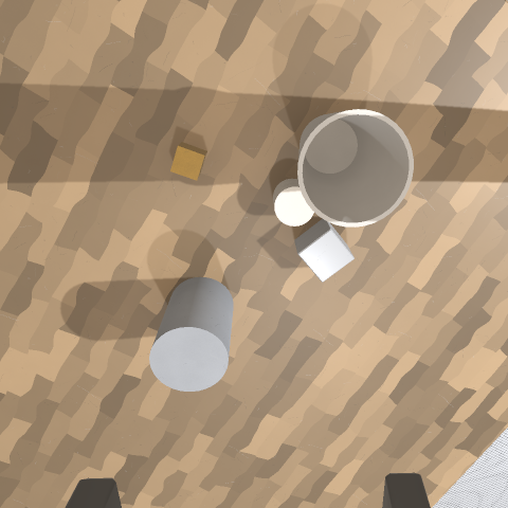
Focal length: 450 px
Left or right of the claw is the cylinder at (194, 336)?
left
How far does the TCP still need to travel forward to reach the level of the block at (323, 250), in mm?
265
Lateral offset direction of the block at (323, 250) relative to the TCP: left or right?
right
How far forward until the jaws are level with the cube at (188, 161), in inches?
10.6
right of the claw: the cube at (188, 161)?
No.
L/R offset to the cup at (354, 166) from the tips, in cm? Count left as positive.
-5.7
